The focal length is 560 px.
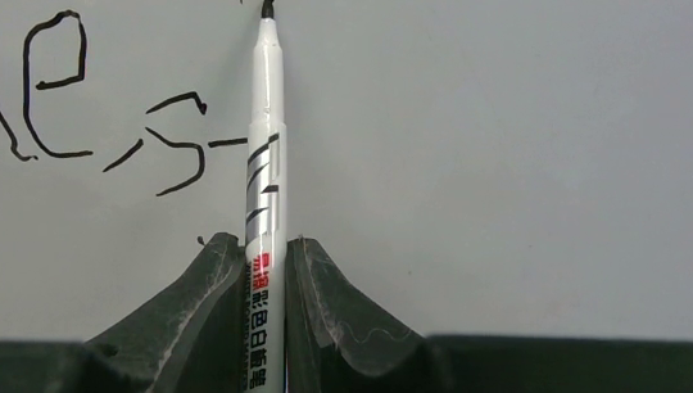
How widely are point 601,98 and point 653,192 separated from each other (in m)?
0.046

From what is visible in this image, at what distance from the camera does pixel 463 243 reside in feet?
0.674

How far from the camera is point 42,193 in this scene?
6.60 inches

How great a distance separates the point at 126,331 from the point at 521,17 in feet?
0.442

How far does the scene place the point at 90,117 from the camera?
0.511 feet

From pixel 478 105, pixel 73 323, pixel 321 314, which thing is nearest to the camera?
pixel 321 314

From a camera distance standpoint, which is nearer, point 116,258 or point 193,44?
point 193,44

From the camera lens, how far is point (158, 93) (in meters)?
0.155

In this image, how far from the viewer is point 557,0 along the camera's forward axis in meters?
0.160

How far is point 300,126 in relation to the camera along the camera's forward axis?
0.169 metres

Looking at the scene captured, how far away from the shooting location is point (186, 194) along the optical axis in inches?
6.94

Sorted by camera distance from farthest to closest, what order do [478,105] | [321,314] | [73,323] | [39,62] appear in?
[73,323] → [478,105] → [39,62] → [321,314]

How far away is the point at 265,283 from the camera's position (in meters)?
0.124

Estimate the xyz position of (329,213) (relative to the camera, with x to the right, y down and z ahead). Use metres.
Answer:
(-0.006, 0.006, 0.189)

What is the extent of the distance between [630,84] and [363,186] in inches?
3.39

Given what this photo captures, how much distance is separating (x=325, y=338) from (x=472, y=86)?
0.113 meters

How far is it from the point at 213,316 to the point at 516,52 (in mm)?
123

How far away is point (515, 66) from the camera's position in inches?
6.65

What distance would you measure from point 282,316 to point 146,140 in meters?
0.074

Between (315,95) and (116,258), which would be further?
(116,258)

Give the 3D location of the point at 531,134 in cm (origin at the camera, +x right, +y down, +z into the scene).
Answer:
(5.8, -2.0, 18.3)

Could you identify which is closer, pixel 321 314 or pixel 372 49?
pixel 321 314

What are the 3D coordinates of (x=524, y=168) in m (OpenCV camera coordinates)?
(0.057, -0.009, 0.190)
